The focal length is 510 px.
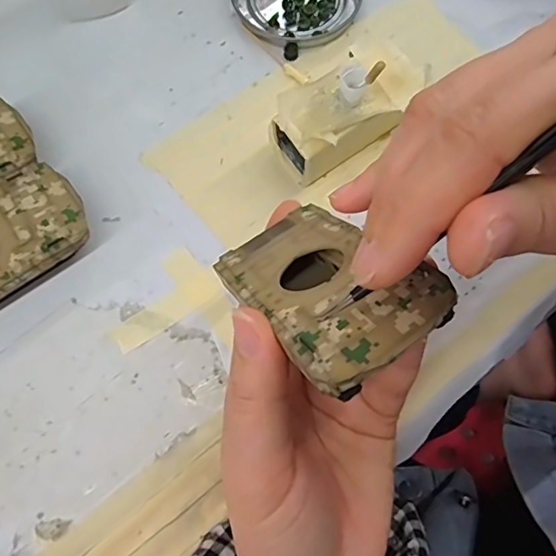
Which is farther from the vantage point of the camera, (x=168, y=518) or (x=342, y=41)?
(x=342, y=41)

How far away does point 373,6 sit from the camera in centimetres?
30.8

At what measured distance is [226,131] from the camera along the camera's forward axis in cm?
28.8

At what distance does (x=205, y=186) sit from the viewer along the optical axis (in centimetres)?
28.0

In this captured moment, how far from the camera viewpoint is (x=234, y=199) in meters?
0.278

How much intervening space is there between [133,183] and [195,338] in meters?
0.091

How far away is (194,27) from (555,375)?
426 millimetres

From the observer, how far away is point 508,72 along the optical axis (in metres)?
0.116

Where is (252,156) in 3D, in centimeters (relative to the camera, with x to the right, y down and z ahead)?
(-1.4, -6.8, 28.4)

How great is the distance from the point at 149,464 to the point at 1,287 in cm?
10.7

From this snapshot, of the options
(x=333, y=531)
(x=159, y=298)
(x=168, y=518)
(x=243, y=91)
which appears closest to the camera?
(x=333, y=531)

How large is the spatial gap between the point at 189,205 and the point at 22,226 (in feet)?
0.259

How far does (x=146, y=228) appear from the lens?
27.5 centimetres

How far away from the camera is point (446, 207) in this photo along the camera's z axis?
0.374 ft

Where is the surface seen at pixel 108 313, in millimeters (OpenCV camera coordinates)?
(-84, 17, 265)

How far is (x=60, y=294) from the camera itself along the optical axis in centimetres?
26.8

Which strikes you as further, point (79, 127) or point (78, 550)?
point (79, 127)

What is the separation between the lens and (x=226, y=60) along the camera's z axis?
30.0 cm

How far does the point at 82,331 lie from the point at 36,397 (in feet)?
0.116

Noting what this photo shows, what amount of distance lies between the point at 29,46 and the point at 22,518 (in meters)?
0.254

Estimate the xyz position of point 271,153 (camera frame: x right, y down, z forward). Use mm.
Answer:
(-3, -70, 283)

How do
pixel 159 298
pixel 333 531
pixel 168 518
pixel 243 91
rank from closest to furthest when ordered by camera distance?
1. pixel 333 531
2. pixel 168 518
3. pixel 159 298
4. pixel 243 91
